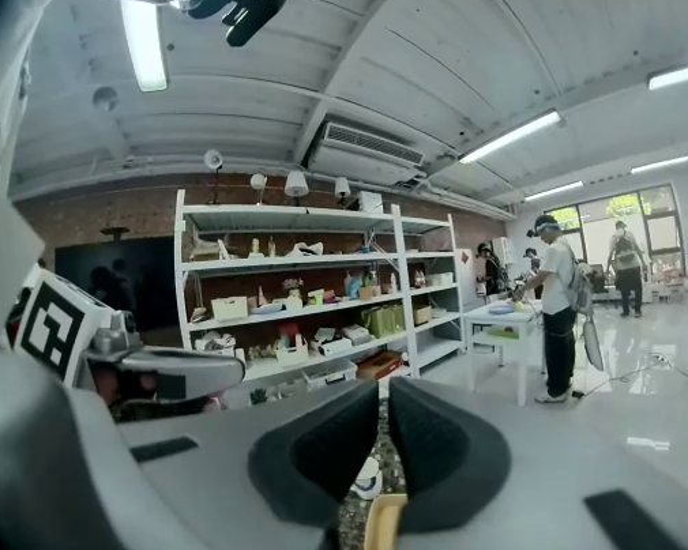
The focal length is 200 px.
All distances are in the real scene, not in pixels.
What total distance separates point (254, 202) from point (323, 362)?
178.9 cm

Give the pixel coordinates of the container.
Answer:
(383, 528)

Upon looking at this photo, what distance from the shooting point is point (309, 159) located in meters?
2.175

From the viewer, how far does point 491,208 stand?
3503 mm

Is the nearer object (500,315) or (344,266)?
(500,315)

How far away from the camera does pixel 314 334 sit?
2.125 m

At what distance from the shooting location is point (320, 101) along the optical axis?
4.490ft

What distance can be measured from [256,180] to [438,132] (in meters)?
2.081

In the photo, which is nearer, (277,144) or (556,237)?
(556,237)

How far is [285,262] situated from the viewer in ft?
5.163

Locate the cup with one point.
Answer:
(365, 478)

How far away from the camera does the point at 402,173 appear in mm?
2415

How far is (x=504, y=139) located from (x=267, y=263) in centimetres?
252.1

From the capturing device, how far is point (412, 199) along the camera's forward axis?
3.076 meters

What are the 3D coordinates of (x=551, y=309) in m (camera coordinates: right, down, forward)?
(1.494, 0.263, 1.022)

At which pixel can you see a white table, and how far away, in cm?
(515,319), 115.2 cm

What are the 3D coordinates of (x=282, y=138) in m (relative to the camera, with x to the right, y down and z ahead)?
(-0.727, -1.511, 2.036)

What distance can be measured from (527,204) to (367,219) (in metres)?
4.732

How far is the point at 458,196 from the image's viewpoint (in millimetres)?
2979
